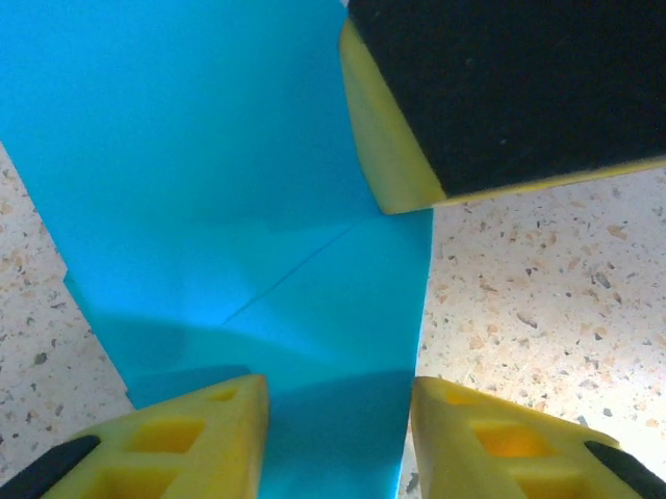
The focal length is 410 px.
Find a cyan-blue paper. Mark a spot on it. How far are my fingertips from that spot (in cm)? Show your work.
Where the fingertips would meet: at (338, 397), depth ≈ 9.3 cm
Cyan-blue paper: at (177, 137), depth ≈ 12.0 cm
Ahead = object depth - fingertip depth = 12.0 - 9.3 = 2.7 cm
Right of the fingertips ≈ -4.8 cm
Down from the fingertips ≈ -6.7 cm
Total distance = √(ahead² + right² + down²) = √(2.7² + (-4.8)² + (-6.7)²) = 8.7 cm
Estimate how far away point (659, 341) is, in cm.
11.4
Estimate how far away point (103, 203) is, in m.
0.117
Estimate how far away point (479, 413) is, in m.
0.072
